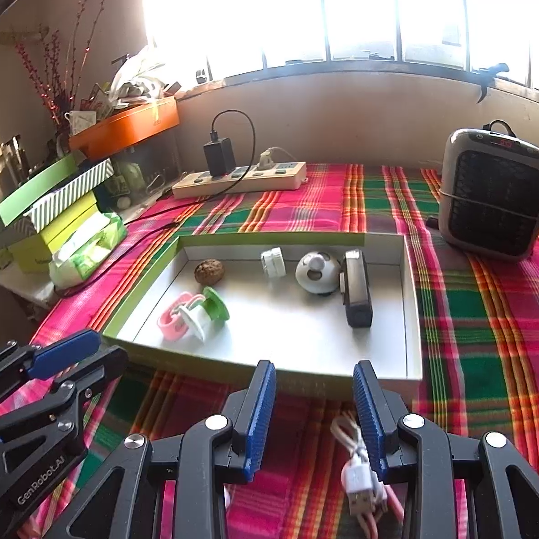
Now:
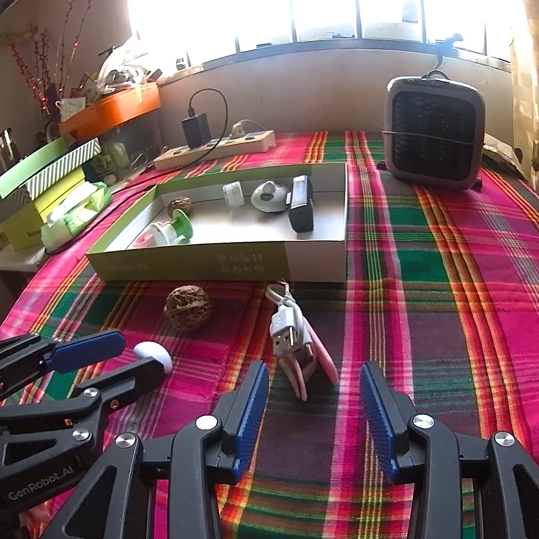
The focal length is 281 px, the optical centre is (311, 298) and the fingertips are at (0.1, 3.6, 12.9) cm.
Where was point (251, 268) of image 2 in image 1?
[309, 391]
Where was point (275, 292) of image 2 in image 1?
[345, 433]
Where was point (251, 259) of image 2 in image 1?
[313, 385]
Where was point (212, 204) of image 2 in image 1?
[245, 267]
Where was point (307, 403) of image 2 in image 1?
out of view
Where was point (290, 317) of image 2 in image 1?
[367, 477]
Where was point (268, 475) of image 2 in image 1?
out of view
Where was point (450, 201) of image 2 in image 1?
[505, 279]
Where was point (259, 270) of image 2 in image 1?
[319, 393]
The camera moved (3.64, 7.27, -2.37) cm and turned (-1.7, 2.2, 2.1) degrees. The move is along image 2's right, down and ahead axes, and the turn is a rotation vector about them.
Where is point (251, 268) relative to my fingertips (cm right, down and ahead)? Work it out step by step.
Match in image 1: (309, 391)
Lens distortion: small
Corrected for the turn = (309, 391) rotated by (1.7, -2.2, -2.1) degrees = (302, 382)
Disparity in y = 382 - 268 = 114 px
Pixels from centre = 382 - 298 = 84 px
Depth = (focal length * move down - pixels from centre * move ahead) / disparity = (281 * 7.27 - 84 * (-2.37)) / 114 = (2042.87 - (-199.08)) / 114 = 2241.95 / 114 = 19.7 cm
Right of the camera = (x - centre x) * depth / focal length = (251 - 311) * 19.7 / 281 = -4.2 cm
Down from the camera = (y - centre y) * depth / focal length = (268 - 298) * 19.7 / 281 = -2.1 cm
Offset = (right, down, depth) - fingertips = (-4.2, -2.1, 19.7) - (0.1, 3.6, 12.9) = (-4.3, -5.7, 6.8) cm
Between the fingers? no
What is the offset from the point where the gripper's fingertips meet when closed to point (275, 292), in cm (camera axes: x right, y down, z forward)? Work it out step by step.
Match in image 1: (345, 433)
Lens distortion: large, but it has little effect on this depth
Corrected for the turn = (345, 433) rotated by (1.7, -2.2, -2.1) degrees = (338, 421)
Disparity in y = 421 - 292 = 129 px
Pixels from centre = 421 - 298 = 123 px
Depth = (focal length * move down - pixels from centre * move ahead) / disparity = (281 * 7.27 - 123 * (-2.37)) / 129 = (2042.87 - (-291.51)) / 129 = 2334.38 / 129 = 18.1 cm
Right of the camera = (x - centre x) * depth / focal length = (275 - 311) * 18.1 / 281 = -2.3 cm
Down from the camera = (y - centre y) * depth / focal length = (292 - 298) * 18.1 / 281 = -0.4 cm
Offset = (right, down, depth) - fingertips = (-2.3, -0.4, 18.1) - (0.1, 3.6, 12.9) = (-2.4, -4.0, 5.2) cm
Between the fingers? no
